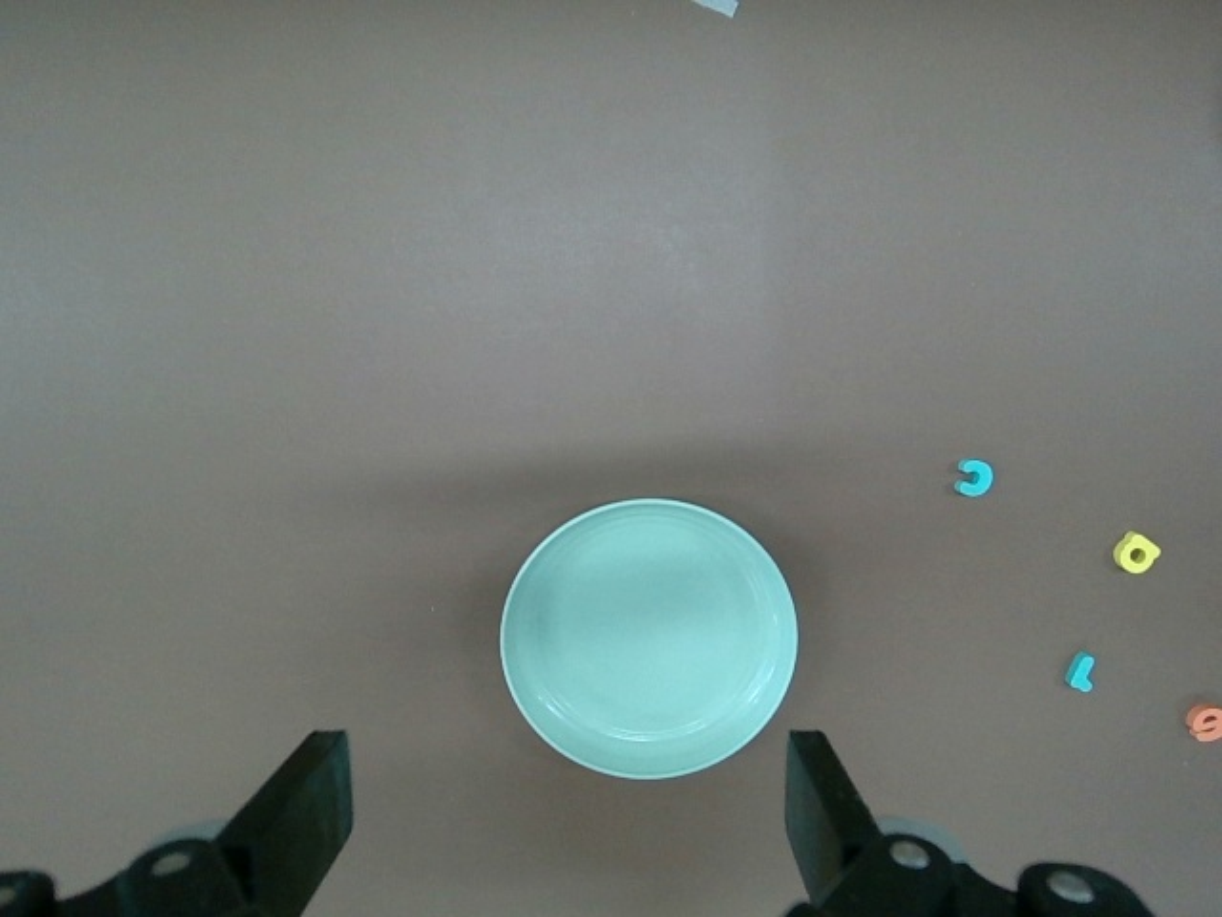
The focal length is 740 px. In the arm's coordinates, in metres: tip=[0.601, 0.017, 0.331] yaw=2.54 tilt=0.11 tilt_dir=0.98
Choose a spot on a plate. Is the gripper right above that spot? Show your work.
Plate: at (652, 621)
Going straight down, the gripper lands at: (600, 462)
Error right in the picture ≈ 0.033 m
Error up in the picture ≈ -0.111 m
Picture right, in the arm's axes = (cos(yaw), sin(yaw)) = (cos(2.54), sin(2.54)) = (-0.824, 0.566)
Picture up, in the arm's axes = (-sin(yaw), cos(yaw)) = (-0.566, -0.824)
Move = error right * picture right + error up * picture up = 0.033 * (-0.824, 0.566) + (-0.111) * (-0.566, -0.824) = (0.036, 0.110) m
Goal = tip + move = (0.601, 0.017) + (0.036, 0.110) = (0.637, 0.127) m
Length of the move = sqrt(0.036^2 + 0.110^2) = 0.116 m
Lined up (within 0.02 m)? 0.116 >= 0.02, so no
